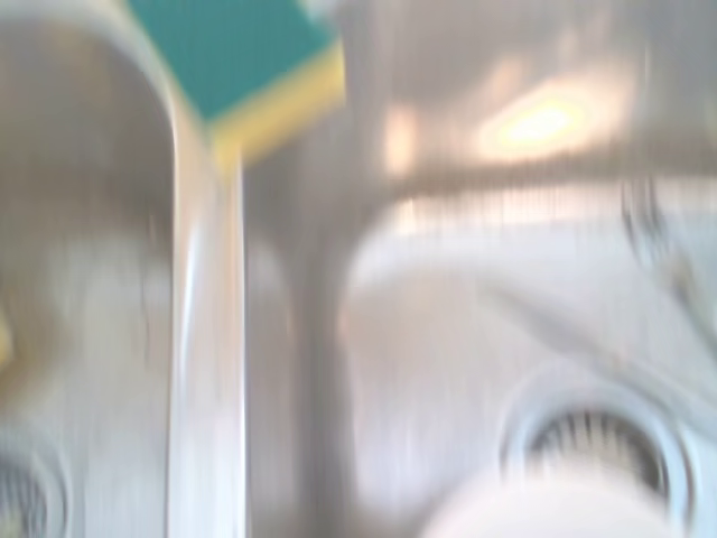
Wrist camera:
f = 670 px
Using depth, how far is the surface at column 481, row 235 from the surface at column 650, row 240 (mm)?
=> 105mm.
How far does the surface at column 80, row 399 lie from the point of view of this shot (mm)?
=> 413mm.
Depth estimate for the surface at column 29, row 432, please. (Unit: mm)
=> 408mm.
